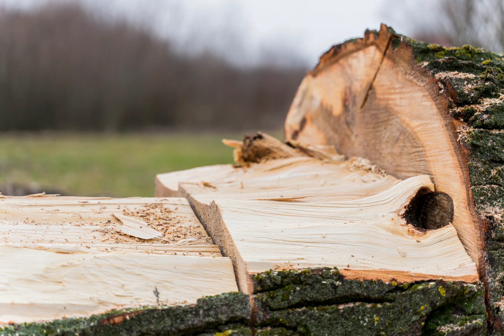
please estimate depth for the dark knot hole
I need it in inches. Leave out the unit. 24
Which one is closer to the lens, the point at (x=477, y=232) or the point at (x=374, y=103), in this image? point at (x=477, y=232)
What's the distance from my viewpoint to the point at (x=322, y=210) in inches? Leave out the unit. 23
